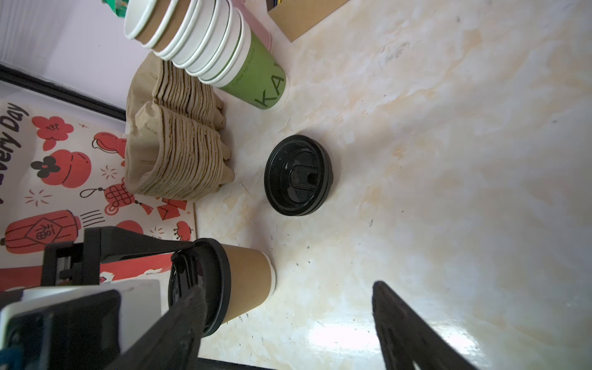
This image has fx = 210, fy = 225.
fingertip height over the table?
14.8 cm

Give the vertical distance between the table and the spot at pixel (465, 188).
0.0 cm

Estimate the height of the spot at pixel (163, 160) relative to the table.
12.6 cm

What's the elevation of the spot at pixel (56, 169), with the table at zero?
19.4 cm

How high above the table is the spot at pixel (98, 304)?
20.1 cm

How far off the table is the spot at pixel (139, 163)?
12.1 cm

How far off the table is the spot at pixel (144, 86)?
12.0 cm

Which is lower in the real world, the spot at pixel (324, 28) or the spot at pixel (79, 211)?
the spot at pixel (324, 28)

